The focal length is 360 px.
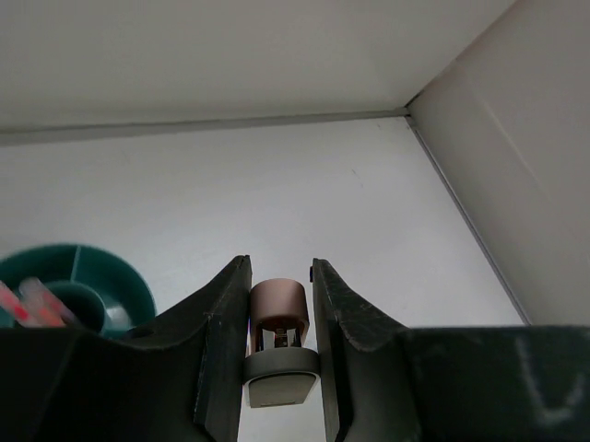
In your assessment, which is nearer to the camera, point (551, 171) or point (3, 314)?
point (3, 314)

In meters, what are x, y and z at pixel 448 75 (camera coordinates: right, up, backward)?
(0.357, 0.359, -0.848)

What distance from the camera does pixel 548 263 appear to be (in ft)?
2.542

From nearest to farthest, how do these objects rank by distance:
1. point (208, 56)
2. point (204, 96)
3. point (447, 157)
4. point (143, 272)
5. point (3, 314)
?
point (3, 314) → point (143, 272) → point (208, 56) → point (204, 96) → point (447, 157)

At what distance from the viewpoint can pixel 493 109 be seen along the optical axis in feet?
2.585

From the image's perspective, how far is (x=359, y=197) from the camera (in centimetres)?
67.7

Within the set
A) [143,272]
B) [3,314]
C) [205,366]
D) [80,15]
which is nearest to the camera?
[205,366]

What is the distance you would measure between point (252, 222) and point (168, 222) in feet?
0.396

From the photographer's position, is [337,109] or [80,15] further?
[337,109]

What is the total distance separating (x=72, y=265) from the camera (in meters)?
0.324

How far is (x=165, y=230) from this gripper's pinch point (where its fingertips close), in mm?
356

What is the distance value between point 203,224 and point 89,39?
24.5 centimetres

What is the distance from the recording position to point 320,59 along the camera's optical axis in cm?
57.0

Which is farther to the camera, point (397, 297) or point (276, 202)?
point (397, 297)

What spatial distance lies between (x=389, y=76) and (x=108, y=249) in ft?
1.967

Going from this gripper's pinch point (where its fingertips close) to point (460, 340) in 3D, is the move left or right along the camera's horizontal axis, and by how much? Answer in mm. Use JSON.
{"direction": "right", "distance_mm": 21}

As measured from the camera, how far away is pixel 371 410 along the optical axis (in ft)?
0.097

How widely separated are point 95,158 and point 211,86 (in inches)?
7.44

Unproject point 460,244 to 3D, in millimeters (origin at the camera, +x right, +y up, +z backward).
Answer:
(353, -40, -780)

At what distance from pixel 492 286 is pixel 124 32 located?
80.2 centimetres

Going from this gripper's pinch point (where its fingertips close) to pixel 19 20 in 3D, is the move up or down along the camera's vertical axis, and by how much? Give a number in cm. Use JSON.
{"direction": "up", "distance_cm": 20.3}

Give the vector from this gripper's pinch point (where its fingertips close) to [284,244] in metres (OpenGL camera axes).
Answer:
(-0.014, -0.011, -0.400)

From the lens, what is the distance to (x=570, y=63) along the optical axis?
664mm

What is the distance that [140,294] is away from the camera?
342 millimetres

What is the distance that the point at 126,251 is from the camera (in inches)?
16.96

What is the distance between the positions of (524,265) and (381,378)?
93.9 cm

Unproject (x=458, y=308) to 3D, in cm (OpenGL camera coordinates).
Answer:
(31.0, -15.8, -69.1)
